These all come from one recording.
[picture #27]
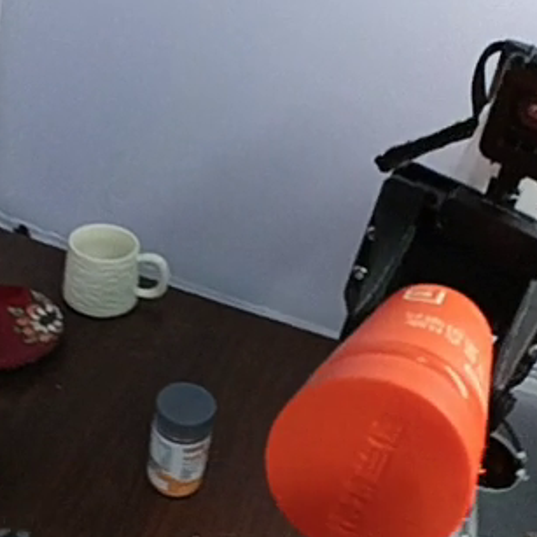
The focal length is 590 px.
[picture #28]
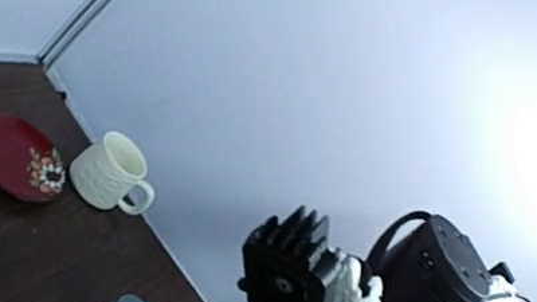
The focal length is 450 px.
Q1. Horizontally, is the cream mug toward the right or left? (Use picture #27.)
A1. left

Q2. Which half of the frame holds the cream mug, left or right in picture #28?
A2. left

